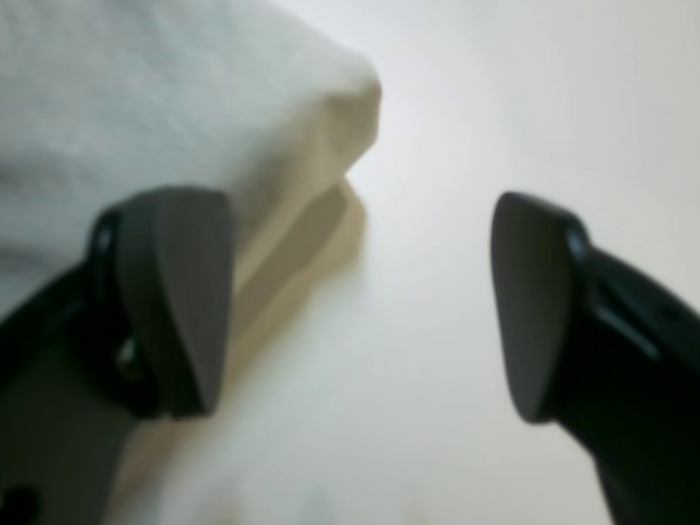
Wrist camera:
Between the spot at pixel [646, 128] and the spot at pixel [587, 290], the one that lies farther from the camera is the spot at pixel [646, 128].
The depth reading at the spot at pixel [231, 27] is 17cm.
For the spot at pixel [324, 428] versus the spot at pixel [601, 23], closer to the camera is the spot at pixel [324, 428].
